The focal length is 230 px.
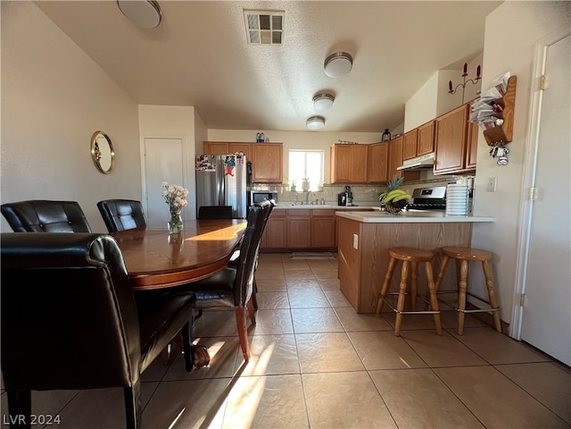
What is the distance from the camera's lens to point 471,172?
2.39 meters

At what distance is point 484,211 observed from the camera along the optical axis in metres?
1.87

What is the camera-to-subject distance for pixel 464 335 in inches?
64.7

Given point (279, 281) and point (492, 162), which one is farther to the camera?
point (279, 281)

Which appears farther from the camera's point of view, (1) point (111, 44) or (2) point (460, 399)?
(1) point (111, 44)

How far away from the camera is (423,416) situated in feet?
3.42

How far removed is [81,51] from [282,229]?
3.24 m

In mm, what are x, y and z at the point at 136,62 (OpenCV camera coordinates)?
(-1631, -1660, 2459)

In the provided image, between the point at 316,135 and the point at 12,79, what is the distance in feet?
13.1

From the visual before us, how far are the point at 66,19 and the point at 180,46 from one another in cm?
86

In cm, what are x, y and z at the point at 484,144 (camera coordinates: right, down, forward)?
(168, -59, 190)

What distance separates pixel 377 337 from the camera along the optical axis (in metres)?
1.63

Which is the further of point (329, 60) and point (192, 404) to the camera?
point (329, 60)

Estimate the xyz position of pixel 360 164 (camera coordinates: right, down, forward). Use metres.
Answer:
(1.41, -0.94, 4.21)

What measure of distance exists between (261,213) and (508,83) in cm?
202

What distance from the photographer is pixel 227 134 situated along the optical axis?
4461 mm

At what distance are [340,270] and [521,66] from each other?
217 centimetres

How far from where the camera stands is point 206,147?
4055 mm

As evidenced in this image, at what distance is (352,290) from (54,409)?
201cm

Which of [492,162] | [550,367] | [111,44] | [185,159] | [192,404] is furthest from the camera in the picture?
[185,159]

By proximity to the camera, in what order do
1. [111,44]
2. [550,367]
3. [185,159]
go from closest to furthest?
[550,367] → [111,44] → [185,159]

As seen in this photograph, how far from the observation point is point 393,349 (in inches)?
58.7

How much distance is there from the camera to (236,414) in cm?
106
